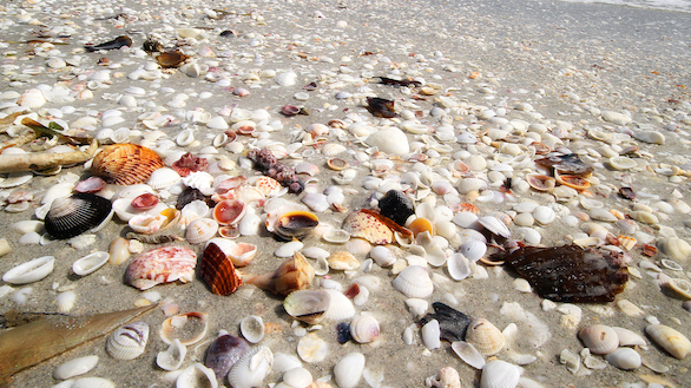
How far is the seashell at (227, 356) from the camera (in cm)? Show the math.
Edges: (245, 340), (215, 375)
Actual size ~ 3.2 cm
Size in pixels = sqrt((245 - 215)**2 + (375 - 340)**2) = 46 px
Focal length ~ 410 px
Depth = focal length * actual size / size in pixels = 410 * 3.2 / 46 = 28.5 cm
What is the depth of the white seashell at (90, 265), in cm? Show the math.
Edges: (73, 271), (109, 254)
Actual size ~ 3.4 cm
Size in pixels = sqrt((109 - 73)**2 + (271 - 254)**2) = 40 px
Depth = focal length * actual size / size in pixels = 410 * 3.4 / 40 = 34.9 cm
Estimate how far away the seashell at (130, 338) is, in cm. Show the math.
Edges: (106, 340), (147, 340)
Actual size ~ 2.9 cm
Size in pixels = 147 - 106 = 41 px
Depth = focal length * actual size / size in pixels = 410 * 2.9 / 41 = 29.0 cm
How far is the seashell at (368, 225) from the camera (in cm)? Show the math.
Edges: (344, 220), (393, 238)
Actual size ~ 5.2 cm
Size in pixels = sqrt((393 - 344)**2 + (238 - 220)**2) = 52 px
Depth = focal length * actual size / size in pixels = 410 * 5.2 / 52 = 41.0 cm
